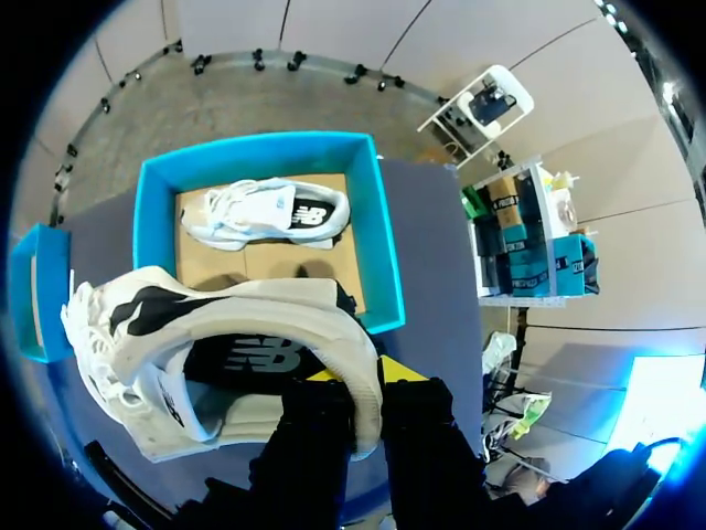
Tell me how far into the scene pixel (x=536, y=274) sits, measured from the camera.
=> It's about 1091 millimetres away.
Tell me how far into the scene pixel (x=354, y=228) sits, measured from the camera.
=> It's about 437 millimetres away.
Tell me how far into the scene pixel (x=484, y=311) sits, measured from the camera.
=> It's about 1595 millimetres away.
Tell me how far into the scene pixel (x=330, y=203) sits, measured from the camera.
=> It's about 383 millimetres away.
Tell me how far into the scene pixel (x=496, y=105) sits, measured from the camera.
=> It's about 1001 millimetres away.
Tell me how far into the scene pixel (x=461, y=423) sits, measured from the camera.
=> It's about 527 millimetres away.
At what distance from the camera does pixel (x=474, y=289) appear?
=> The camera is 563 millimetres from pixel (x=474, y=289).
